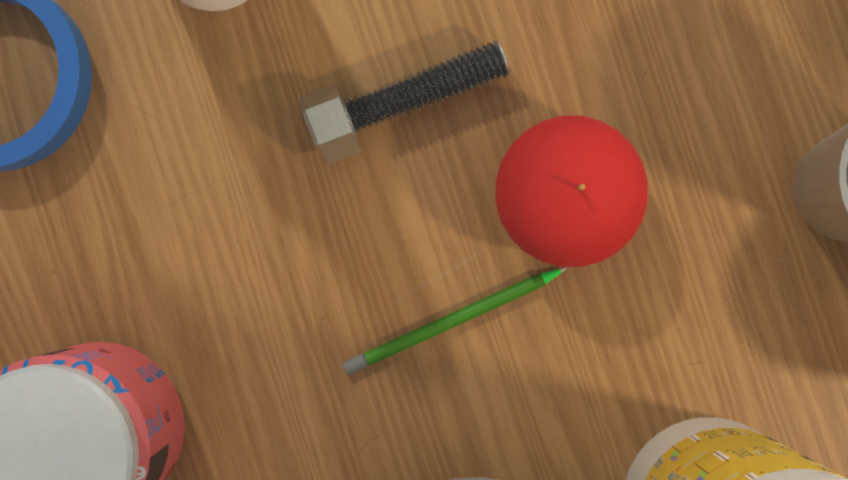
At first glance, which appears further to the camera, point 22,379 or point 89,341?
point 89,341

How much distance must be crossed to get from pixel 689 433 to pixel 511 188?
0.146 metres

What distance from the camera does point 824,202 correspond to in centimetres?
58.0

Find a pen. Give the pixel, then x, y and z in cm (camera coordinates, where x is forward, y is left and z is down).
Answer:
(449, 321), at (64.1, -1.3, 4.1)

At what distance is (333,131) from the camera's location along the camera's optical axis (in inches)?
24.30

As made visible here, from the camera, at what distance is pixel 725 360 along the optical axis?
2.126 feet

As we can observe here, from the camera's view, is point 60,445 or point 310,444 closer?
point 60,445

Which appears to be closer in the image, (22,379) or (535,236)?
(22,379)

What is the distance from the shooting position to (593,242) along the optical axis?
1.936ft

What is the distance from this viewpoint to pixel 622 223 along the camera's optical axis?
59.1 cm

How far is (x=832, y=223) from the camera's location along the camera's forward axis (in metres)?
0.585

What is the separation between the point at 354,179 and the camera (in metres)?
0.648

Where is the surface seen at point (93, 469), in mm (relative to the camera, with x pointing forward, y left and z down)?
(539, 139, 96)

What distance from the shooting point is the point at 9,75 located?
64.8 centimetres

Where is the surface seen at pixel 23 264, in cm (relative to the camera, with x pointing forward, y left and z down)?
(64.7, 20.2, 1.2)

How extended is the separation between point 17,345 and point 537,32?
0.307 metres

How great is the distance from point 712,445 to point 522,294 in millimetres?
124

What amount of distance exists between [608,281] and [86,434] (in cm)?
26.6
